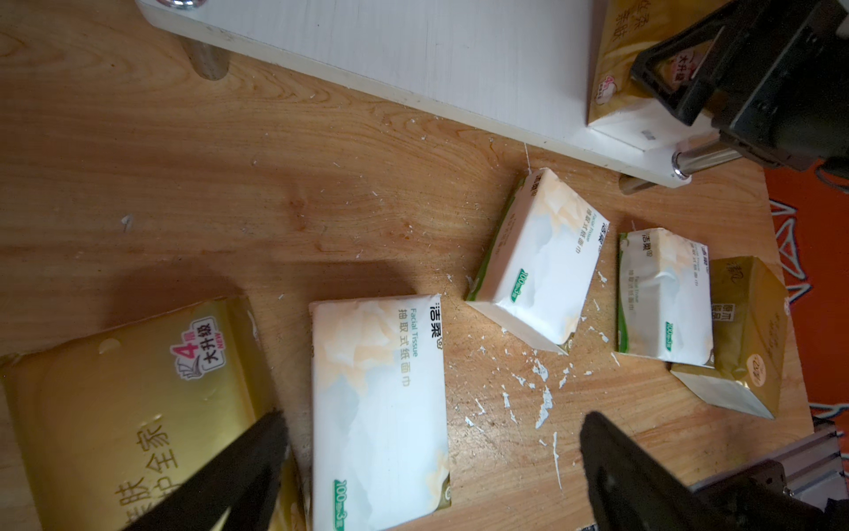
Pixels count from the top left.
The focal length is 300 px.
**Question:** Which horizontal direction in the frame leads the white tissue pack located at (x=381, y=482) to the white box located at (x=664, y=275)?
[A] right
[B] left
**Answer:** A

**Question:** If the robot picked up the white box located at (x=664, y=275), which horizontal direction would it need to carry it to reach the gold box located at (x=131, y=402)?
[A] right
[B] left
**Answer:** B

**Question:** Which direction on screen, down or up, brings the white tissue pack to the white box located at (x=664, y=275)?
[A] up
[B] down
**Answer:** A

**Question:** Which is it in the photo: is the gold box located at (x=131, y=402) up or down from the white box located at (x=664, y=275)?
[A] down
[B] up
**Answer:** A

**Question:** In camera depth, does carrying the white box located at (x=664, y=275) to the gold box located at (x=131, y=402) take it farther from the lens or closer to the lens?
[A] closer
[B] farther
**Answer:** A

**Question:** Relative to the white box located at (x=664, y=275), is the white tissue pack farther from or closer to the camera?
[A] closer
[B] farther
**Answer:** A

